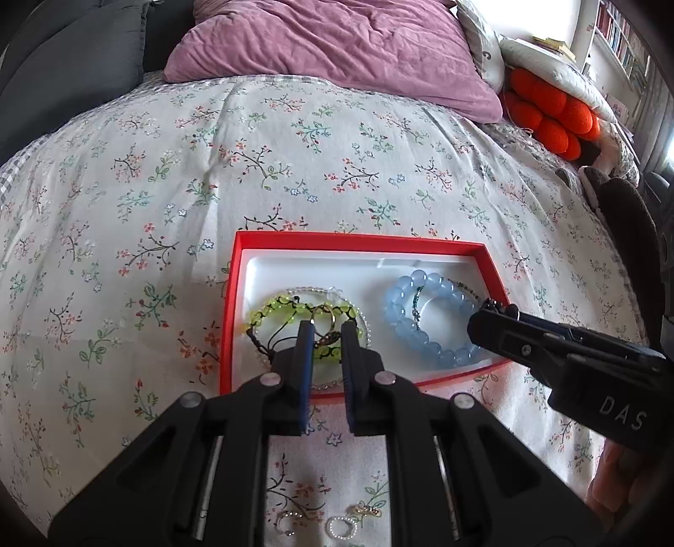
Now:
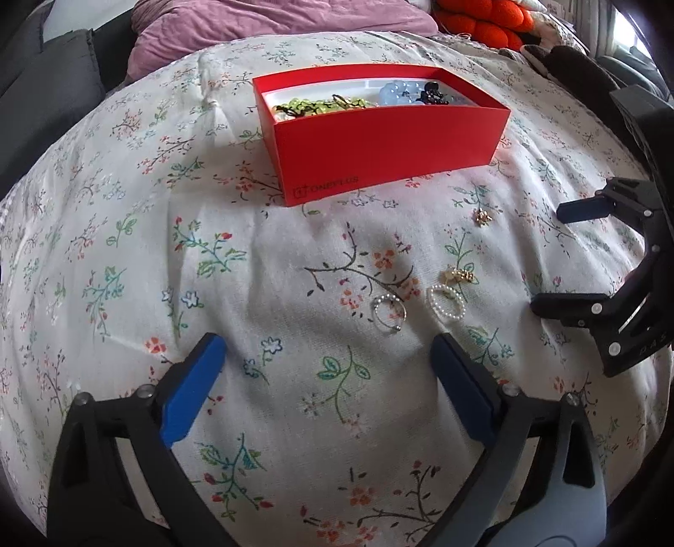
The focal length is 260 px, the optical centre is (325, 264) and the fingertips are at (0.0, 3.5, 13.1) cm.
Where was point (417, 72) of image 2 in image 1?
[450, 248]
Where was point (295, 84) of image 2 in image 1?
[291, 247]
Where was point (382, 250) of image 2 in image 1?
[305, 484]
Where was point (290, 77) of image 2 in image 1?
[286, 237]
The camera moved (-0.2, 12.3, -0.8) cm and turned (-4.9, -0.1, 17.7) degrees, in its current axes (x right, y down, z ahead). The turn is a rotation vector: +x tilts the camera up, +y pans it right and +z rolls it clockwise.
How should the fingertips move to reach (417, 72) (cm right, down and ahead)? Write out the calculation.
Same point in image 1: (450, 248)
Lens distortion: too large to triangulate
Depth by eye ≈ 17.9 cm
Right of the camera ≈ 8.5 cm
Down from the camera ≈ -17.7 cm
From the fingertips = (right, down, depth) - fingertips = (8.5, -17.7, 17.9) - (0.0, 3.5, 13.1) = (8.5, -21.2, 4.8) cm
Is that point where the fingertips would close? no
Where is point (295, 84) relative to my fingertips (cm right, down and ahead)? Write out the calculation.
Same point in image 1: (291, 247)
Lens distortion: too large to triangulate
Depth by eye ≈ 16.5 cm
Right of the camera ≈ -2.3 cm
Down from the camera ≈ -14.0 cm
From the fingertips = (right, down, depth) - fingertips = (-2.3, -14.0, 16.5) - (0.0, 3.5, 13.1) = (-2.3, -17.5, 3.4) cm
Is that point where the fingertips would close? no
